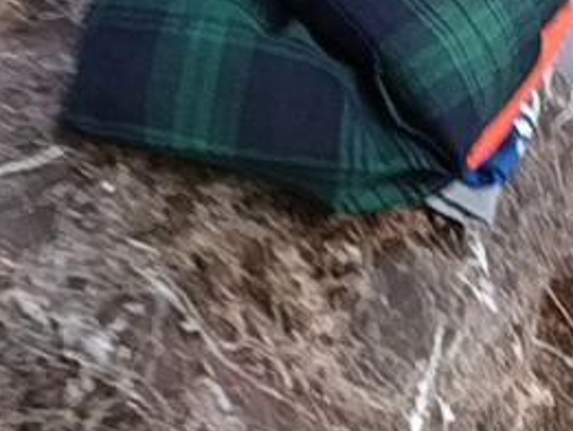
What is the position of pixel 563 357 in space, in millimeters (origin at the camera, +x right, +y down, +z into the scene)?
(149, 75, 381)

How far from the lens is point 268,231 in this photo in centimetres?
34.6

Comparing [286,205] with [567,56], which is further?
[567,56]

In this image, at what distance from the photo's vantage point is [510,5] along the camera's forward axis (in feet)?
1.18

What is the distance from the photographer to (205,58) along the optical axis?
1.017 feet

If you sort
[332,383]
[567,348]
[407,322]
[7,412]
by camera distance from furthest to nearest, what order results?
[567,348] → [407,322] → [332,383] → [7,412]

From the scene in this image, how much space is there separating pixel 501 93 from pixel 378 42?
0.237ft

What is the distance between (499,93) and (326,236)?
10.8cm

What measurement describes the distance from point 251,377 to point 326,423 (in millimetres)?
36

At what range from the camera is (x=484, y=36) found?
341 mm

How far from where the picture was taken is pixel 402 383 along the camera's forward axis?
32.7cm

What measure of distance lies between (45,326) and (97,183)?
74mm

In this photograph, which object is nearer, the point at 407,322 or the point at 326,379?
the point at 326,379

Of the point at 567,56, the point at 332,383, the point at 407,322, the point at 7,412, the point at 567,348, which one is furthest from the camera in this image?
the point at 567,56

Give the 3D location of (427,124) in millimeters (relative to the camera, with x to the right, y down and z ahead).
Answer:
(61, -40, 322)

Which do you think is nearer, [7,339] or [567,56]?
[7,339]

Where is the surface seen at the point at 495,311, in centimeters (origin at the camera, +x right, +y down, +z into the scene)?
(10.9, 4.9, 38.0)

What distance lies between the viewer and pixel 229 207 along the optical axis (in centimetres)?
34.5

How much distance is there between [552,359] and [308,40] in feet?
0.68

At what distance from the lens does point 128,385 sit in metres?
0.27

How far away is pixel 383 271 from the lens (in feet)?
1.19

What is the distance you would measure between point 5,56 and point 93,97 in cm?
6.4

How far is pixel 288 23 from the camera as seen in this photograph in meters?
0.33
